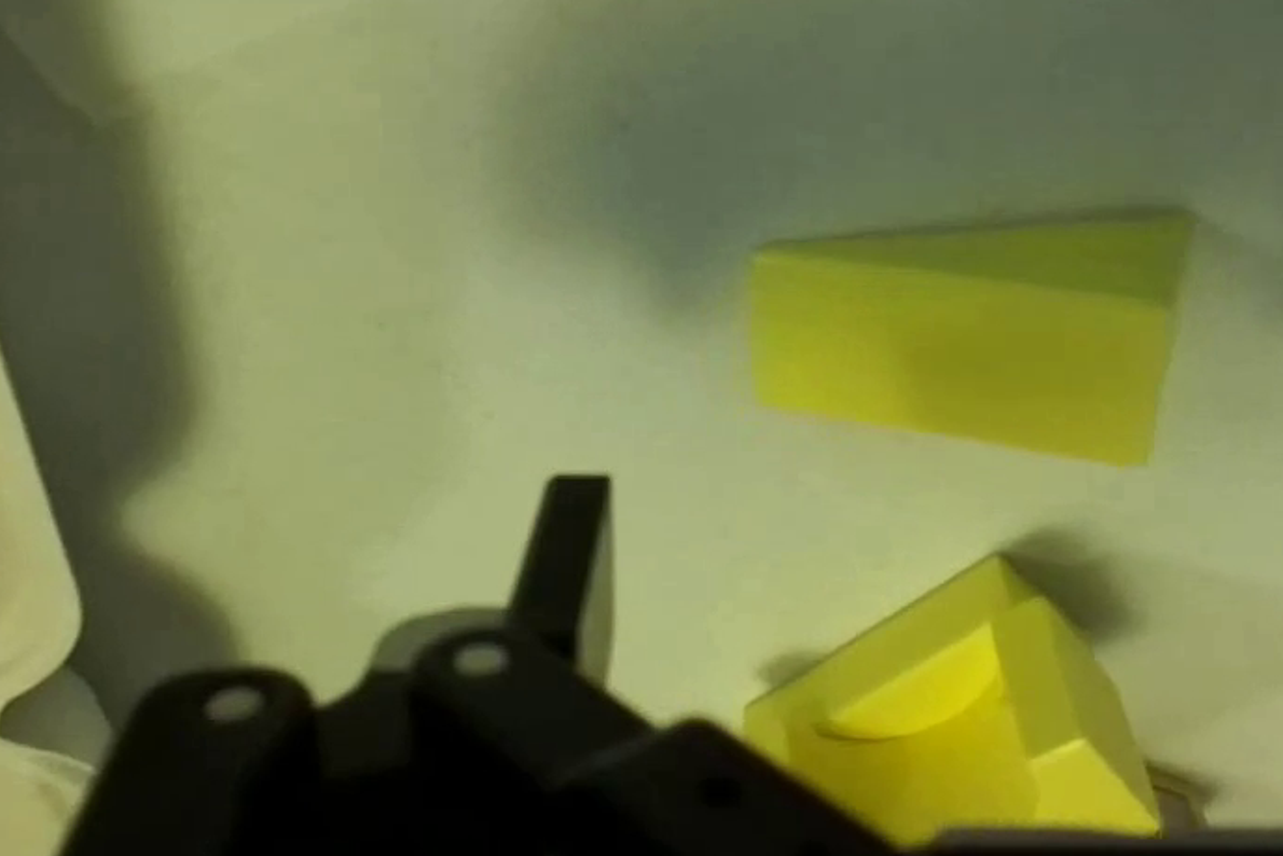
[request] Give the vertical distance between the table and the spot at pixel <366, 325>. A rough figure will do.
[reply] approximately 0 cm
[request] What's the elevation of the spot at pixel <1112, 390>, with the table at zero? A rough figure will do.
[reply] approximately 2 cm
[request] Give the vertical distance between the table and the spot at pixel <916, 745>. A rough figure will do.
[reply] approximately 2 cm
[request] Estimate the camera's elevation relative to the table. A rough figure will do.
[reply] approximately 17 cm
